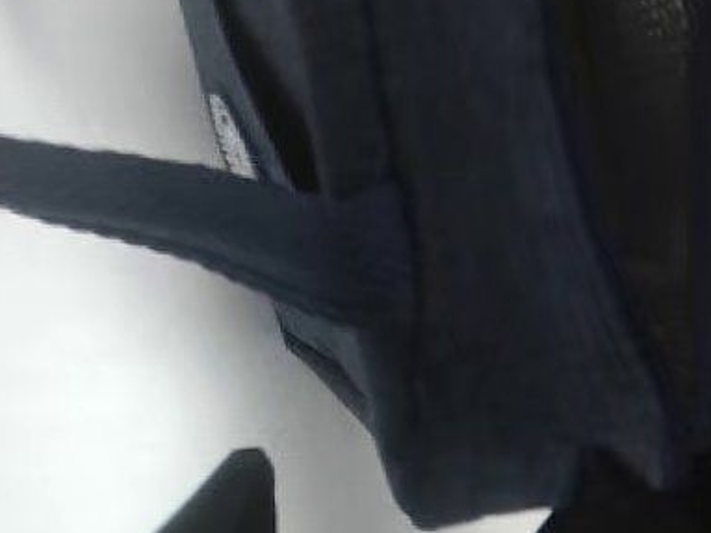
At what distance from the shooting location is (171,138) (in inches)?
11.37

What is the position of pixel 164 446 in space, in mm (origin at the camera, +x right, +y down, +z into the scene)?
(-58, 55, 285)

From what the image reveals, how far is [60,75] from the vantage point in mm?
281

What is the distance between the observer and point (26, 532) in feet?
0.907

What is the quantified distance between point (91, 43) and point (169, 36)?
0.023 meters

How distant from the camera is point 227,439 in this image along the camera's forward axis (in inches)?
11.37

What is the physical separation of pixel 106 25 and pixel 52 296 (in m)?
0.083

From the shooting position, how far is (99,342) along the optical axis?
0.912 feet

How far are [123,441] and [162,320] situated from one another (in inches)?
1.51

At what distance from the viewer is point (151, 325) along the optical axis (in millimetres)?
280

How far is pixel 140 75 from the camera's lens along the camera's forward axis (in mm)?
286

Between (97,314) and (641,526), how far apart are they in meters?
0.212

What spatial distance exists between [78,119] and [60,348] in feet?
0.227

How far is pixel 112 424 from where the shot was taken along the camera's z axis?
0.281 metres

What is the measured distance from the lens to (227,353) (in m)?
0.285

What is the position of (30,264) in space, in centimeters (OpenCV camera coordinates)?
(-9.4, 0.0, 27.1)

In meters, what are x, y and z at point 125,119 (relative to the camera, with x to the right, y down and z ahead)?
(-0.070, -0.045, 0.286)

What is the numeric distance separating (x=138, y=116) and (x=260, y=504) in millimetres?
203
